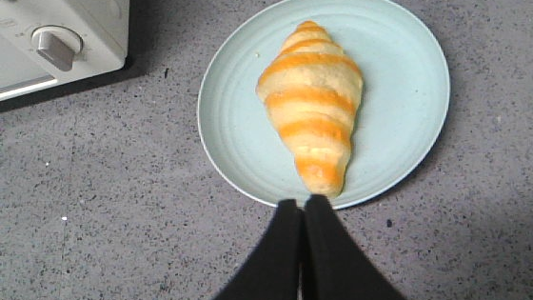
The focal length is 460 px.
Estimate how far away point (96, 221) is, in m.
0.378
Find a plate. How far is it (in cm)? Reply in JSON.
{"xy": [398, 55], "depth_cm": 38.9}
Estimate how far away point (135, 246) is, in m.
0.359
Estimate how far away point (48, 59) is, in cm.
36.5
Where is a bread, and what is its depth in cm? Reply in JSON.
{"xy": [309, 89], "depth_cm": 34.0}
